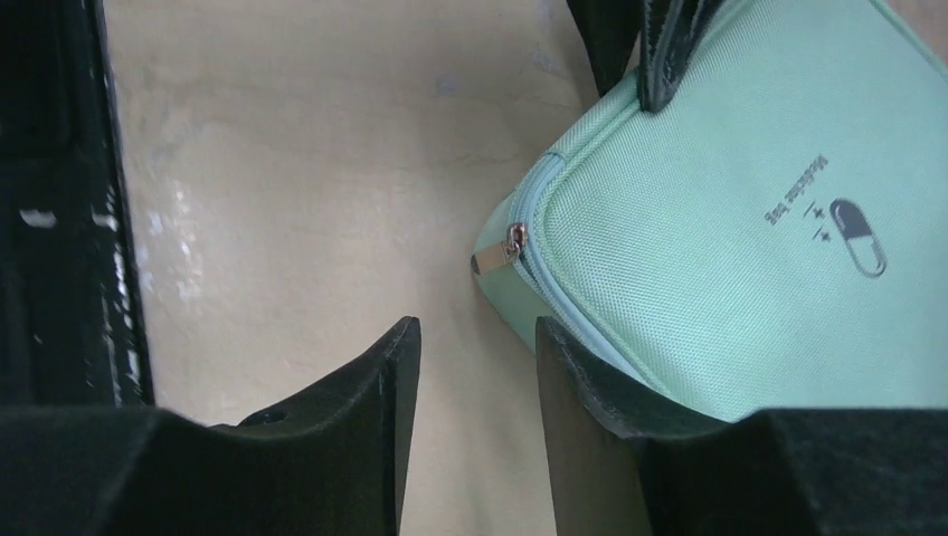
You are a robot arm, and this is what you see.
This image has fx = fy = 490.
Looking at this frame, how far are the fingertips from the pill logo at pixel (x=860, y=240) (centimetres)? Answer: 19.8 cm
